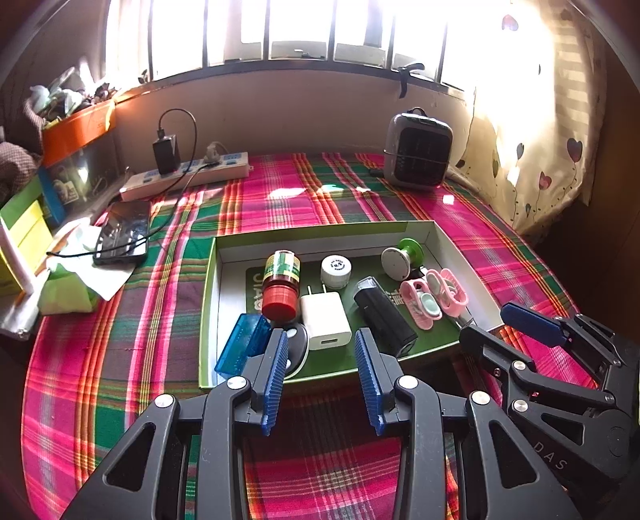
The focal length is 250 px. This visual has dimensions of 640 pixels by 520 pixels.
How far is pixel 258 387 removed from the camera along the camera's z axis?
3.04 inches

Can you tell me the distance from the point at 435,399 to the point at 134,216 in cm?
39.5

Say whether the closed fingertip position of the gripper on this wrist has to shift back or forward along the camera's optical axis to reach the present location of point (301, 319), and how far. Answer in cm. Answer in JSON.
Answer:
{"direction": "forward", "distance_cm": 6.1}

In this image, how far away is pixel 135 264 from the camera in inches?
9.10

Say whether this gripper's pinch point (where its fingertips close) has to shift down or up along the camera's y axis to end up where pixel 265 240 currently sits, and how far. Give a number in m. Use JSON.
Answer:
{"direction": "up", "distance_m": 0.066}

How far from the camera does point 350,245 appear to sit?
257 millimetres

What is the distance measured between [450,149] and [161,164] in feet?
1.667

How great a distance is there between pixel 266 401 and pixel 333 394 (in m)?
0.101

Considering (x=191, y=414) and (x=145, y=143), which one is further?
(x=145, y=143)

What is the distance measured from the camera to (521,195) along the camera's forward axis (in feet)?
1.433

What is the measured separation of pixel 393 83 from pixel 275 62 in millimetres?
271

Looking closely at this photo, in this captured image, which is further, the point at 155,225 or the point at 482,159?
the point at 482,159

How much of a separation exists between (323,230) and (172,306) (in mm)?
165

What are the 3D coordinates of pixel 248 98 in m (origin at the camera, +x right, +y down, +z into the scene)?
(-0.153, -0.374, 0.421)

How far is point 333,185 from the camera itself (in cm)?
38.0

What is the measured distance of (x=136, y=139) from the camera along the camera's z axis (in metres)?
0.410

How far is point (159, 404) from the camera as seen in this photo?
0.198ft

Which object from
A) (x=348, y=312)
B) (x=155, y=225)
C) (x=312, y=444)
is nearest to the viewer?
(x=312, y=444)

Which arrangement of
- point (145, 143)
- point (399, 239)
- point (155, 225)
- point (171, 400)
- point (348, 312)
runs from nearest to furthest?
1. point (171, 400)
2. point (348, 312)
3. point (399, 239)
4. point (155, 225)
5. point (145, 143)

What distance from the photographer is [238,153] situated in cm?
41.8

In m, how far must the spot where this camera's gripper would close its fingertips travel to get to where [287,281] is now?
0.071

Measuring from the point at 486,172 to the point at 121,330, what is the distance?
78.1 centimetres

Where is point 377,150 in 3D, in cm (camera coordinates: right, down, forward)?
(14.1, -29.6, 53.9)

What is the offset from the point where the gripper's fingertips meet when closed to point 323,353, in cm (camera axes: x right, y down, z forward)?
(0.3, 2.7, 5.0)

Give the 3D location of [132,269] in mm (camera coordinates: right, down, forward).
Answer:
(-215, -3, 225)

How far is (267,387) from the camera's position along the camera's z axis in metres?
0.079
